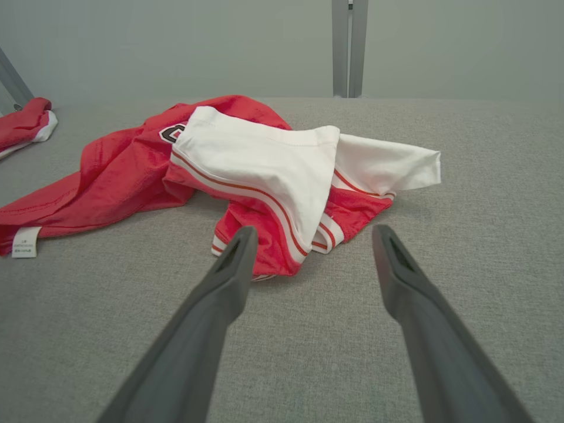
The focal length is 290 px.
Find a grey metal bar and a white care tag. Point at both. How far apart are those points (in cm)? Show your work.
Grey metal bar: at (362, 25), depth ~ 64.6 cm
White care tag: at (25, 238), depth ~ 27.6 cm
Offset across the image ~ 60.6 cm
Depth offset = 64.6 - 27.6 = 37.0 cm
Straight-line distance = sqrt(offset across the image**2 + depth offset**2) = sqrt(60.6**2 + 37.0**2) = 71.0 cm
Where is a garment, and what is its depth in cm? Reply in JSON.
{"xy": [23, 128], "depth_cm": 43.3}
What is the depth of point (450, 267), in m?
0.233
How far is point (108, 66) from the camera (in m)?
0.804
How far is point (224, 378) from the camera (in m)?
0.199
